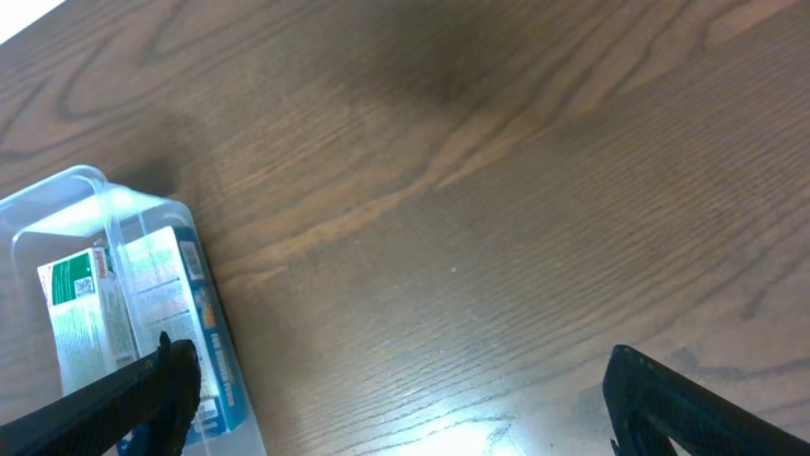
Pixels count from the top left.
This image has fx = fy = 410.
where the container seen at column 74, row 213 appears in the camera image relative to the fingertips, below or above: Above.
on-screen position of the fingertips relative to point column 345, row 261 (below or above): Below.
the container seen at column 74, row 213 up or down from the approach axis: Down.
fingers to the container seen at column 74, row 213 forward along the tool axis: 8.8 in.
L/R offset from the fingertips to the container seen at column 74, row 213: Left 10.3 in.
